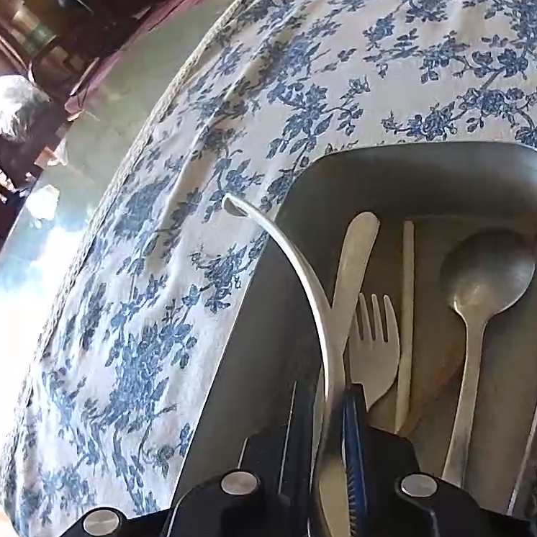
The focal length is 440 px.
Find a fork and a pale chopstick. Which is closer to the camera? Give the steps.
Fork: at (372, 350), depth ≈ 18.5 cm
Pale chopstick: at (408, 227), depth ≈ 21.7 cm
Depths: 18.5 < 21.7
Answer: fork
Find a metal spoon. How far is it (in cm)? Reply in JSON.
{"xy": [488, 269], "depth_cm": 18.9}
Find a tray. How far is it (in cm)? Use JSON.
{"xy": [456, 188], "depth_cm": 18.5}
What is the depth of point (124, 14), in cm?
141.4
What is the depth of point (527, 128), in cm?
21.5
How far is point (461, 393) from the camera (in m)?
0.170
